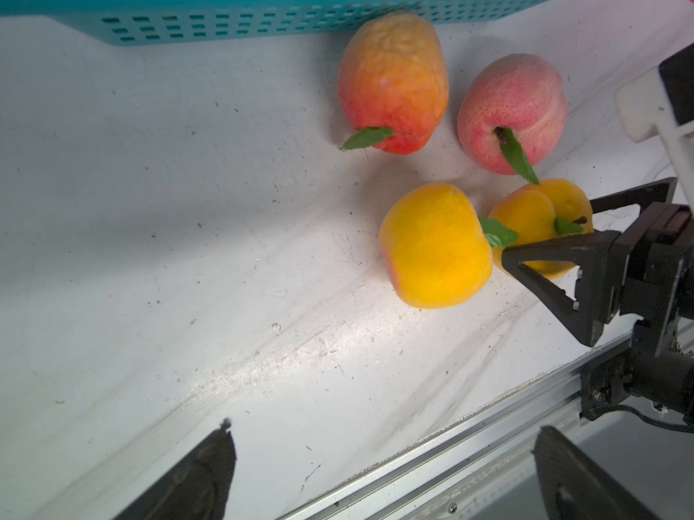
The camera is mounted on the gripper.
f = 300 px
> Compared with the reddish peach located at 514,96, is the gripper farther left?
yes
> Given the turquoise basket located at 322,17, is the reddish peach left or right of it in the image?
right
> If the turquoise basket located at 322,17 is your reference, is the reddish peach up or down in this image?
down
